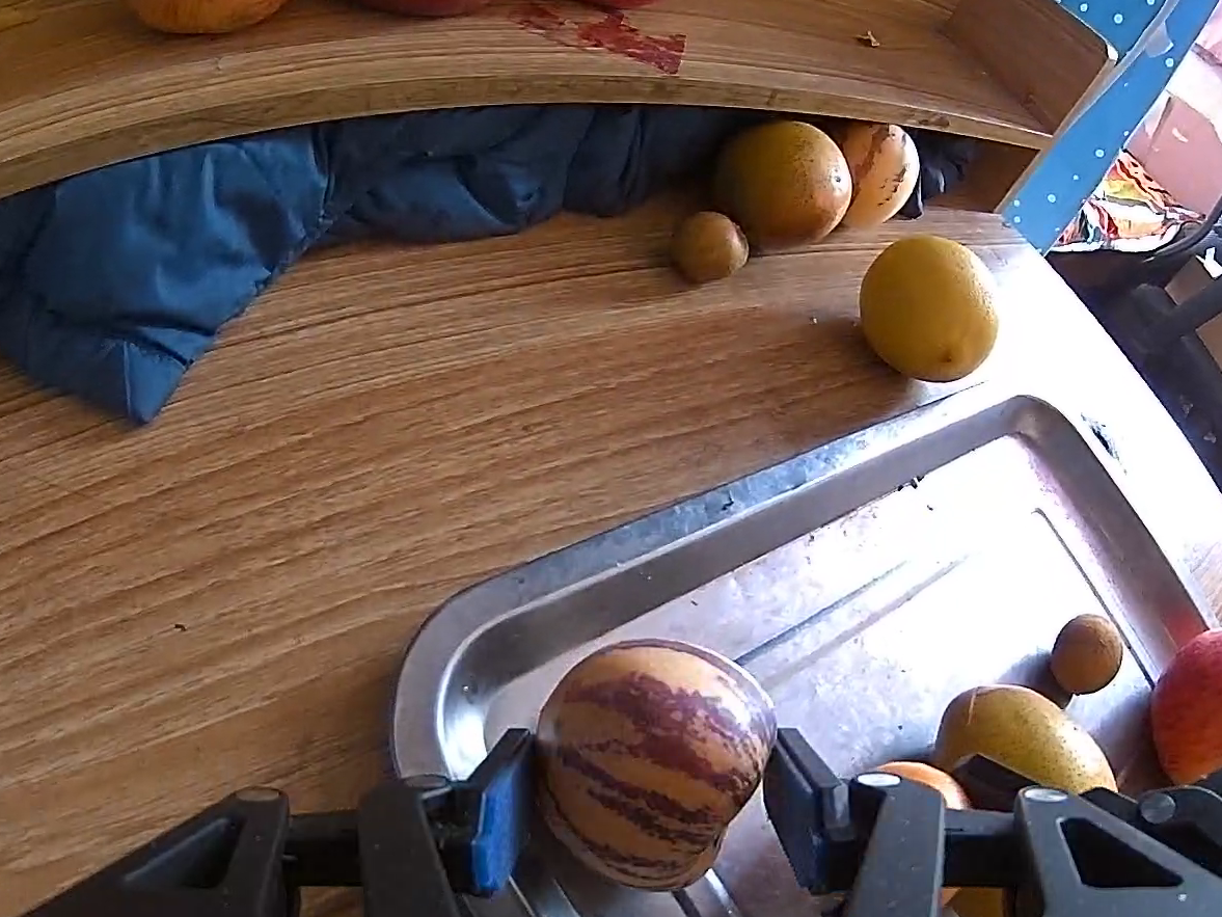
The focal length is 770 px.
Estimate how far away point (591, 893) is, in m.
0.163
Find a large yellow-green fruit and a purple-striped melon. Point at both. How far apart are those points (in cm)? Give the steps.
Large yellow-green fruit: at (780, 177), depth ~ 26.5 cm
Purple-striped melon: at (653, 734), depth ~ 12.5 cm
Gap in the image plane ~ 18.1 cm
Depth gap = 26.5 - 12.5 = 14.0 cm
Straight-line distance = sqrt(gap in the image plane**2 + depth gap**2) = sqrt(18.1**2 + 14.0**2) = 22.9 cm
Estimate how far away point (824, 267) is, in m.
0.313
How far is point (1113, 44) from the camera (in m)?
0.373
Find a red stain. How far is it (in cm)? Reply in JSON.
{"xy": [613, 31], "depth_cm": 23.1}
